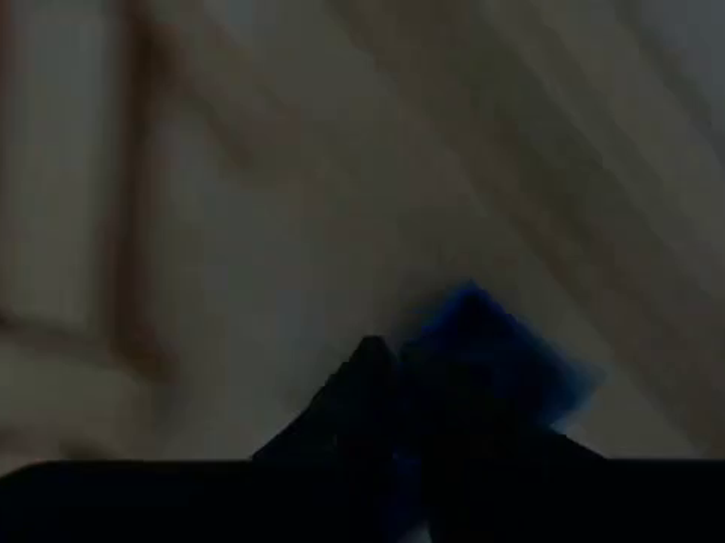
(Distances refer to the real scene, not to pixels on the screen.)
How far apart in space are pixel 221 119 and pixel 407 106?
0.148ft

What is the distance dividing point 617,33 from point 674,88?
0.064 feet

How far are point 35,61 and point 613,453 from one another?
0.595 feet

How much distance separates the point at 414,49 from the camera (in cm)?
11.6

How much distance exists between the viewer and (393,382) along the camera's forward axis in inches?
3.39

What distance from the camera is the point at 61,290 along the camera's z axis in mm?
125

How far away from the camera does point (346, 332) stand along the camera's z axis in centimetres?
13.0

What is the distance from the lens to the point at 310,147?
120 mm

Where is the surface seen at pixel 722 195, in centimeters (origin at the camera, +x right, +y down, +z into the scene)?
(9.1, -1.9, 12.5)

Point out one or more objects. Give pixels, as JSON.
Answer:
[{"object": "small blue block", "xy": [485, 350]}]

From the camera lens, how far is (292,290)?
127 mm

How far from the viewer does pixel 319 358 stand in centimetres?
13.2

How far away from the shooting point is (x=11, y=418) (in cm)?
13.2

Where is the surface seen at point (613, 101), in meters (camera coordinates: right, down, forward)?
(0.061, -0.041, 0.120)

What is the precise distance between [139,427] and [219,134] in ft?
0.273
